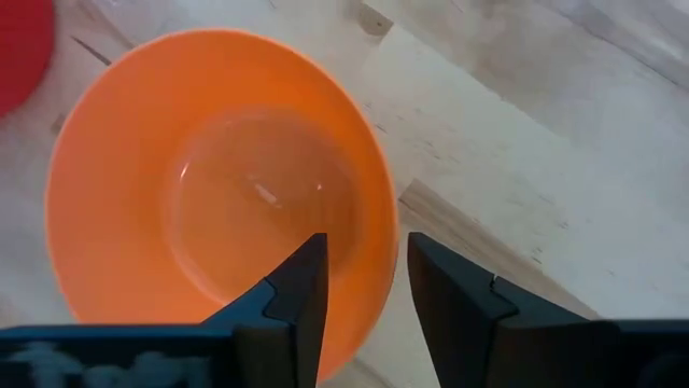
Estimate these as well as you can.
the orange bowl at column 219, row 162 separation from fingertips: 83 mm
